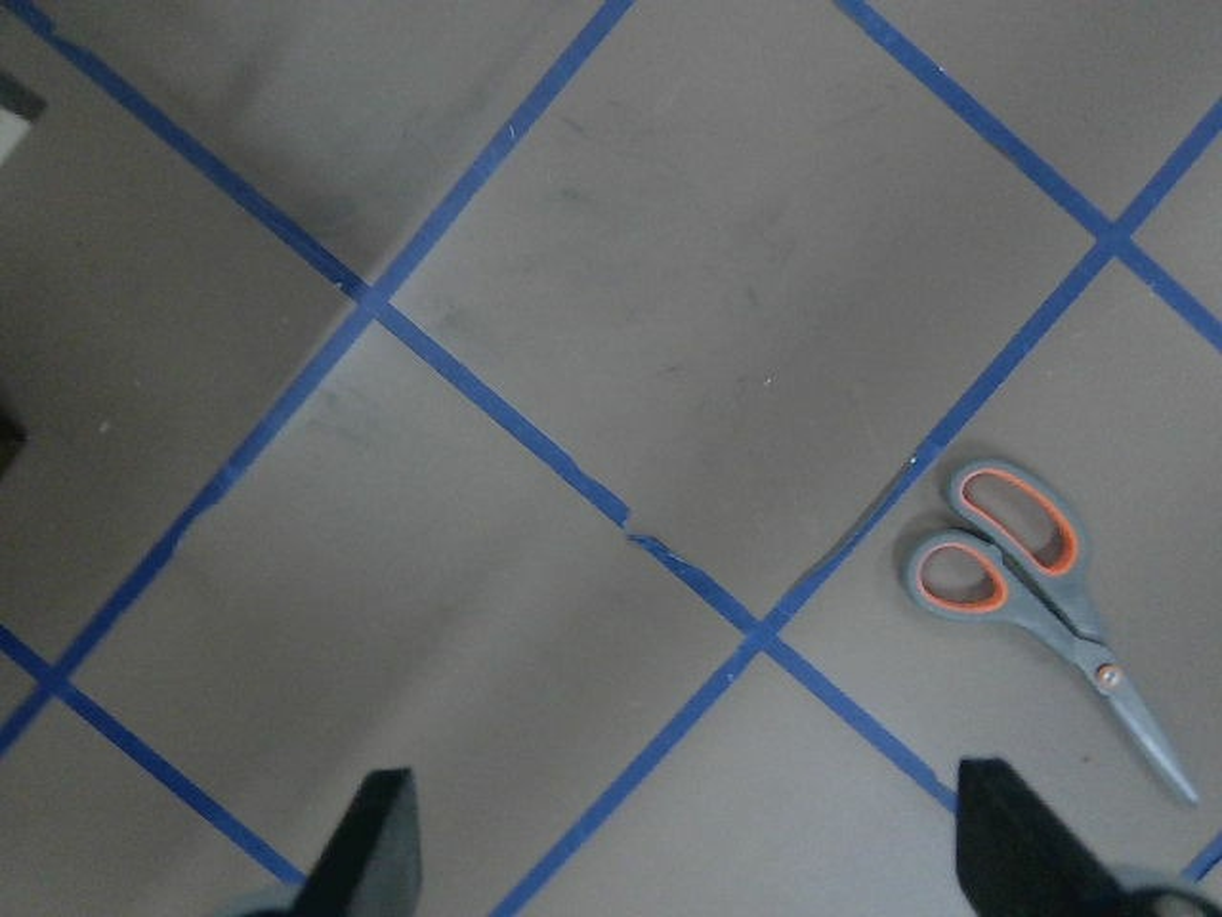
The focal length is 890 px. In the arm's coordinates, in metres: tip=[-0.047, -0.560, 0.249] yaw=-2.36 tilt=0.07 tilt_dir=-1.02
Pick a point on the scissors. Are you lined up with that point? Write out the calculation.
Scissors: at (1033, 587)
Going straight down, the gripper lands at: (638, 563)
Offset right in the image: about 0.182 m
Offset up in the image: about -0.016 m
Image right, in the arm's axes = (cos(yaw), sin(yaw)) = (cos(-2.36), sin(-2.36)) = (-0.710, -0.704)
Image up, in the arm's axes = (-sin(yaw), cos(yaw)) = (0.704, -0.710)
Move = offset right * image right + offset up * image up = 0.182 * (-0.710, -0.704) + (-0.016) * (0.704, -0.710) = (-0.140, -0.117) m
Target = tip + move = (-0.047, -0.560) + (-0.140, -0.117) = (-0.187, -0.677) m
Distance to move = sqrt((-0.140)^2 + (-0.117)^2) = 0.182 m
Lined up (within 0.02 m)? 0.182 >= 0.02, so no
